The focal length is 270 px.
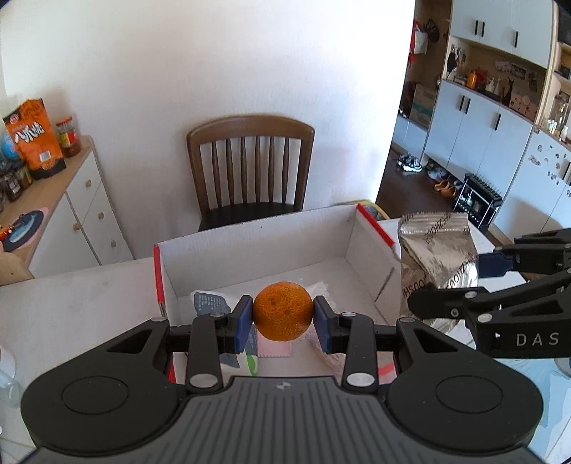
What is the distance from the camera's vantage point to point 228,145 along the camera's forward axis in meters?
0.914

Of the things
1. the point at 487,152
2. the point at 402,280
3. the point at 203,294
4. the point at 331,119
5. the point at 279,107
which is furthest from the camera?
the point at 487,152

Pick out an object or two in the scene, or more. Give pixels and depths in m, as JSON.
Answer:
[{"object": "white table", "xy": [71, 307], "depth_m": 0.317}, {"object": "wooden chair", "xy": [250, 125], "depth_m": 0.871}, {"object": "red cardboard box", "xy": [257, 246], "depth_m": 0.345}]

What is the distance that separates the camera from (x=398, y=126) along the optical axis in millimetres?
2521

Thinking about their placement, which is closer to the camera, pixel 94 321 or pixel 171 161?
pixel 94 321

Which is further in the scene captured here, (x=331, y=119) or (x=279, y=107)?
(x=331, y=119)

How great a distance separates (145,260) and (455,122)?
2456 millimetres

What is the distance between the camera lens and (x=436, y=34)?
1817 millimetres

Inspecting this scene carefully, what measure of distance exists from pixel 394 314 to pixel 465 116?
2.237 m

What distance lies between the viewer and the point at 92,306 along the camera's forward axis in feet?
1.068

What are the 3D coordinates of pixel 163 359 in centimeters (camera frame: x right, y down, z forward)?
(-3.8, 3.9, 7.4)

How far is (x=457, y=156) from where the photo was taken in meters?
1.902

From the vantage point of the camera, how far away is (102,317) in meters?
0.315

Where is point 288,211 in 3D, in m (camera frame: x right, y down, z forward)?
(0.025, -0.105, 1.067)

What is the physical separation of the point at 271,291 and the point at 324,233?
9.68 inches

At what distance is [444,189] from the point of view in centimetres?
205.3

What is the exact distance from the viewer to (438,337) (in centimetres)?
7.6

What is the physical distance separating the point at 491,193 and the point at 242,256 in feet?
6.905
